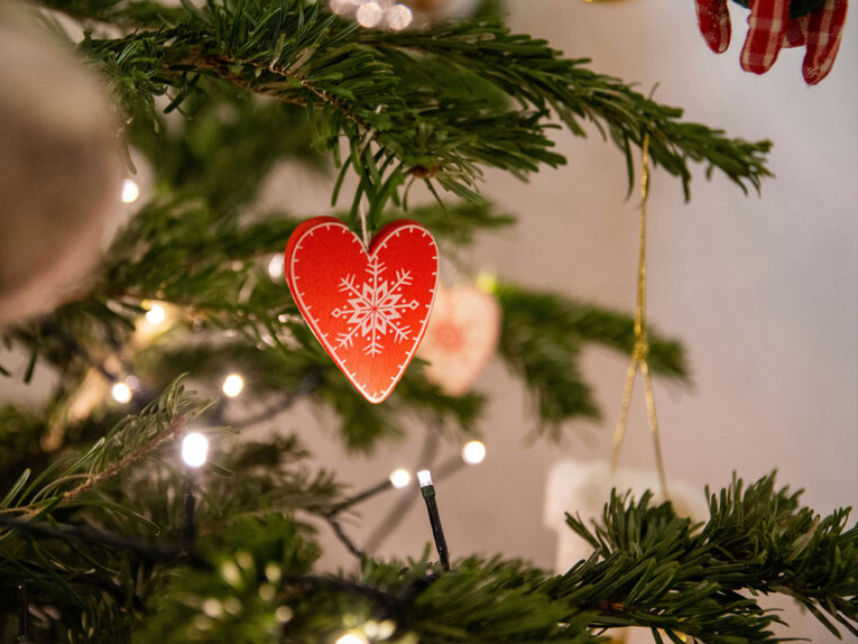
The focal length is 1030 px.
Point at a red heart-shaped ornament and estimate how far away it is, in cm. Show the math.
Location: (363, 295)
Opposite edges: (337, 219), (395, 385)
Apparent size = sqrt((395 - 337)^2 + (385 - 219)^2) = 176 px
Actual size ≈ 4.8 cm
Distance = focal length * actual size / apparent size = 1030 * 4.8 / 176 = 28.1 cm
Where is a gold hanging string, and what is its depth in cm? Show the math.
Location: (640, 341)
Opposite edges: (644, 136), (664, 496)
Apparent size = sqrt((664 - 644)^2 + (496 - 136)^2) = 361 px
Actual size ≈ 11.3 cm
Distance = focal length * actual size / apparent size = 1030 * 11.3 / 361 = 32.2 cm
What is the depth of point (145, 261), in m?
0.303
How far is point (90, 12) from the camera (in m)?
0.295
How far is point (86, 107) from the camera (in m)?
0.182
